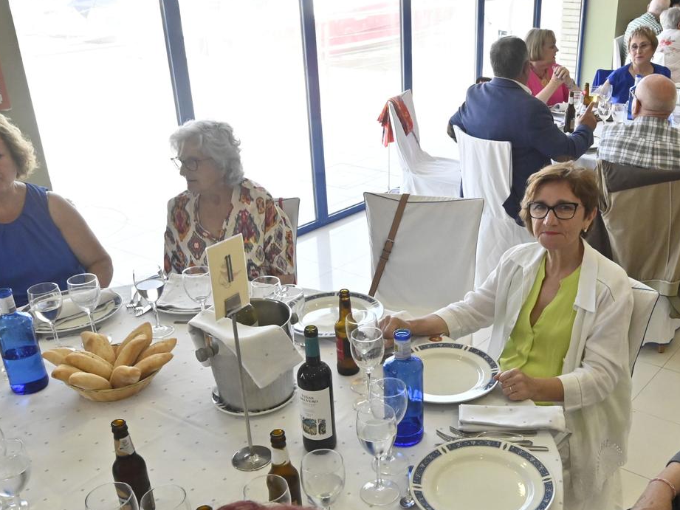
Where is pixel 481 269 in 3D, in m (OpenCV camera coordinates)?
(0.84, 0.09, 4.27)

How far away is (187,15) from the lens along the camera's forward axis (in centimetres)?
483

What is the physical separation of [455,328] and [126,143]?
355cm

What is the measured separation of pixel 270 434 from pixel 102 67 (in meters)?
3.86

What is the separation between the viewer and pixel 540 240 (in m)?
2.18

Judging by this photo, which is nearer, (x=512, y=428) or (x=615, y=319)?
(x=512, y=428)

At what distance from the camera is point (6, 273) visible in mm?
2890

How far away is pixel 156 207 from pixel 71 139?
1071 millimetres

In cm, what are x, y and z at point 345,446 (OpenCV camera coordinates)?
(2, 46, 172)

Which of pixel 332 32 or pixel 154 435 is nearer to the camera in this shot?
pixel 154 435

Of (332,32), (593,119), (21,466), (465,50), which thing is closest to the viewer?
(21,466)

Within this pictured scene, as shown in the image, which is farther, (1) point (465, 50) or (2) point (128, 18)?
(1) point (465, 50)

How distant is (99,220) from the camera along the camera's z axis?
563 cm

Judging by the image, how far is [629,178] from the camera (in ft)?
11.5

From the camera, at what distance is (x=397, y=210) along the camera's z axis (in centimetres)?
322

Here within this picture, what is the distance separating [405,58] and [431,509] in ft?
17.6

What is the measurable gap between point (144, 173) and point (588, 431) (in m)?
4.34

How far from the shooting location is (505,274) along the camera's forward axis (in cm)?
236

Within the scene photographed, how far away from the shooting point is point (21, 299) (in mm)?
2896

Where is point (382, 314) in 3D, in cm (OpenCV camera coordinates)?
(14, 19, 230)

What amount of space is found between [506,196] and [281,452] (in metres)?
2.92

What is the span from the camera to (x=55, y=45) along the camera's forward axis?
4.49 meters

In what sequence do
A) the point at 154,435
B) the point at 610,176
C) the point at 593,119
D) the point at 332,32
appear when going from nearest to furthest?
the point at 154,435 < the point at 610,176 < the point at 593,119 < the point at 332,32
